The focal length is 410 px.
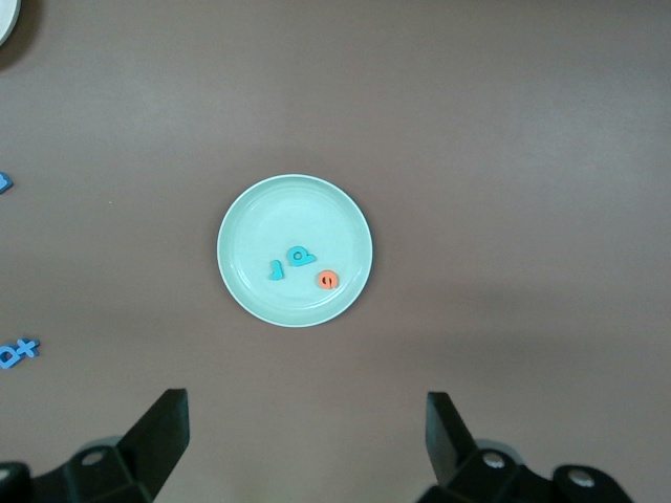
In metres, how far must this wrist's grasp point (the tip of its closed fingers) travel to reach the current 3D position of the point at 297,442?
0.482

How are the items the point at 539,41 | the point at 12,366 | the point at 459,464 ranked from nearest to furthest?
the point at 459,464 < the point at 539,41 < the point at 12,366

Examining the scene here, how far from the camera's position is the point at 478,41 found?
500mm

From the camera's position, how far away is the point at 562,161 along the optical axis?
0.525 metres

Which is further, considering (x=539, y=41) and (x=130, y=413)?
(x=130, y=413)

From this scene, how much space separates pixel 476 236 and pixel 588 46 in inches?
10.68

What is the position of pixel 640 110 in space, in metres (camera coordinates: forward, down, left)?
(0.514, -0.183, -0.387)

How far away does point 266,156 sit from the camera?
523 millimetres

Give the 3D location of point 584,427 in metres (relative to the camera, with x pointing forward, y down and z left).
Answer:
(0.585, 0.254, -0.359)

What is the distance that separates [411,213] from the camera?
1.756ft

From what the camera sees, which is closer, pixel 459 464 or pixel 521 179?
pixel 459 464

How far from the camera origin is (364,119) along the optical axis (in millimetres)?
516

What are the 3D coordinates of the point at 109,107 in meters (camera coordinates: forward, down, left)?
(0.513, -0.186, 0.292)

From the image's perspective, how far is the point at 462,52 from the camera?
50.3cm

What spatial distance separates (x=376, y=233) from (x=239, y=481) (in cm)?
42.4

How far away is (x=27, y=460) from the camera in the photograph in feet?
1.955

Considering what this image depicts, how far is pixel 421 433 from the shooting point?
58.8cm

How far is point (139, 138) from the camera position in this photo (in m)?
0.519

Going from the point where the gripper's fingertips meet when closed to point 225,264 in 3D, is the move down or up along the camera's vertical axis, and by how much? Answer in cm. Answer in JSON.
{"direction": "up", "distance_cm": 4.5}

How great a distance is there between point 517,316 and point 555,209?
6.07 inches

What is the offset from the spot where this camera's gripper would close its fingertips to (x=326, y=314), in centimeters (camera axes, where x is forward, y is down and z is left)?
(37.3, 2.2, 0.4)

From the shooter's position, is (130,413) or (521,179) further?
(130,413)

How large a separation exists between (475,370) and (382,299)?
170 millimetres

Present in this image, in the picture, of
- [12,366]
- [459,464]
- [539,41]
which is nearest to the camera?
[459,464]

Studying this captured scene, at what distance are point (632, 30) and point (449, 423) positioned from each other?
1.967 feet

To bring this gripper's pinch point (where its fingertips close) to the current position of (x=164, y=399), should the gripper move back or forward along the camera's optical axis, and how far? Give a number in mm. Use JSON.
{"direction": "back", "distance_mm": 26}

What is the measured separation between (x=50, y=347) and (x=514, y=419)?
67.0 centimetres
